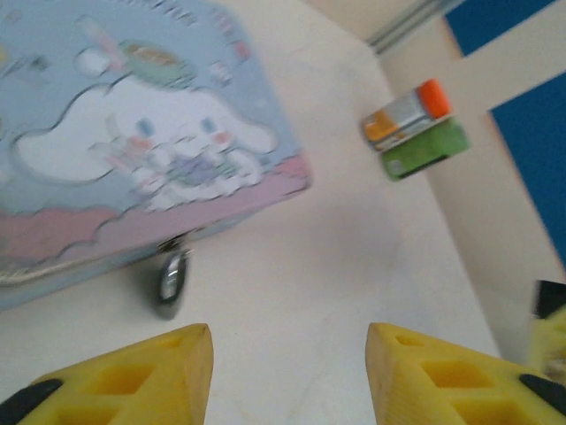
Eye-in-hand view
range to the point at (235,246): 25.4cm
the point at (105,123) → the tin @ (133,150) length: 1.4cm
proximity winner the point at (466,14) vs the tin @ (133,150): the tin @ (133,150)
